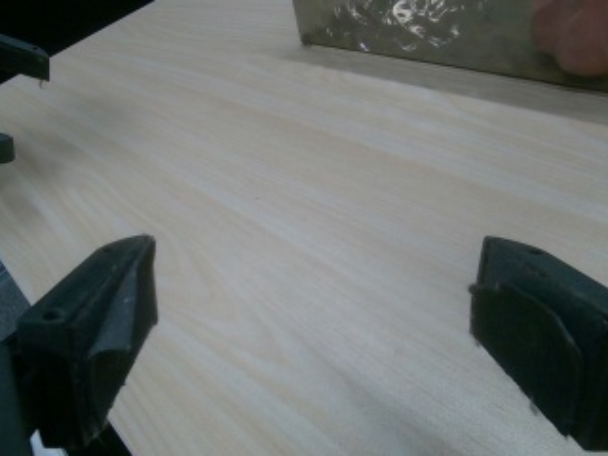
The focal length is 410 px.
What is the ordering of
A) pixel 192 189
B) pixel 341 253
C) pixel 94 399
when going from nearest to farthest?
pixel 94 399 < pixel 341 253 < pixel 192 189

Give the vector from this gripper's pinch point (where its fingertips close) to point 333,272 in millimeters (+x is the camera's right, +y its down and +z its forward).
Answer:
(12, 14, 79)

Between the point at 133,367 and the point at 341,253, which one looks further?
the point at 341,253

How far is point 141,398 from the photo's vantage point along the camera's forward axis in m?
0.165

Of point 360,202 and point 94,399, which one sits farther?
point 360,202

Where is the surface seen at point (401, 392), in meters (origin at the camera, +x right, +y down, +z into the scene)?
(0.035, 0.059, 0.151)

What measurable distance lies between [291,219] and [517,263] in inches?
5.60

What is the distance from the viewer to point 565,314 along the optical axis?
0.245 feet

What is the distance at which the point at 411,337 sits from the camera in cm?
16.5

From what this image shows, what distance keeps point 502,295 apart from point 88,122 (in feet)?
1.153

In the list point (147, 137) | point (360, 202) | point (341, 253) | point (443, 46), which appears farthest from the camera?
point (147, 137)

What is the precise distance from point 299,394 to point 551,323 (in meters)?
0.103

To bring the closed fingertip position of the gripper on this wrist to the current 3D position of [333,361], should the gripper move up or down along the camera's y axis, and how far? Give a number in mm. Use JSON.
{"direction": "down", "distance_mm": 46}

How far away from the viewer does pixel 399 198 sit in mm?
216

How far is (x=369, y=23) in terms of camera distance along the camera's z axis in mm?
298

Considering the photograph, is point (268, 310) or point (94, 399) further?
point (268, 310)

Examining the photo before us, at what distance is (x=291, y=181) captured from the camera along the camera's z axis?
24.0 centimetres

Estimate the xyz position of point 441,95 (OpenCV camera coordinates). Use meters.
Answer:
(0.087, -0.084, 0.269)

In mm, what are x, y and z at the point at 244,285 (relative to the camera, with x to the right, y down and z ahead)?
(-29, 27, 195)

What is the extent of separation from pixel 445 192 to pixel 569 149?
0.219 feet

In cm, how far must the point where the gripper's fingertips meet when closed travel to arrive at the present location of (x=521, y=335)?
5.3

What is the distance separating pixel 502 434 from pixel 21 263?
25.5 cm

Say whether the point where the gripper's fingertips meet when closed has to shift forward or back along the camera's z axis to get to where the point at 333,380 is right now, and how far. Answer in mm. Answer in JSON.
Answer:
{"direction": "forward", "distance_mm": 45}

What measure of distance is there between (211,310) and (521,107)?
20.8 centimetres

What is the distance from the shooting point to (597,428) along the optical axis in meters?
0.071

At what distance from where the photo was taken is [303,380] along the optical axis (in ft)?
0.523

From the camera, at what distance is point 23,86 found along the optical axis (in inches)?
16.76
